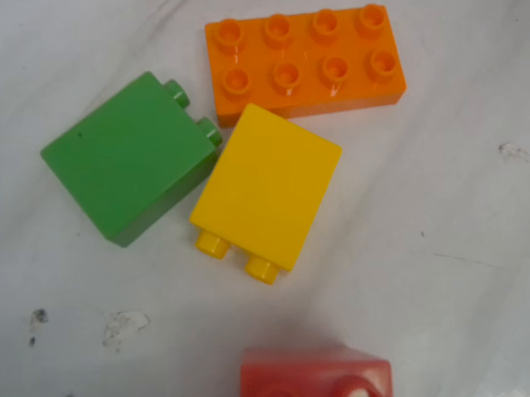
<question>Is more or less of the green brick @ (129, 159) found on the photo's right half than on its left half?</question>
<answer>less</answer>
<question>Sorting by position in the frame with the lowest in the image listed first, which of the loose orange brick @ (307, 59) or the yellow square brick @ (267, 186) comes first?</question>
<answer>the yellow square brick</answer>
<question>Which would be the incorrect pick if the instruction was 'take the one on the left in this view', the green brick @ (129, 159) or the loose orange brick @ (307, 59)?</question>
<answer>the loose orange brick</answer>
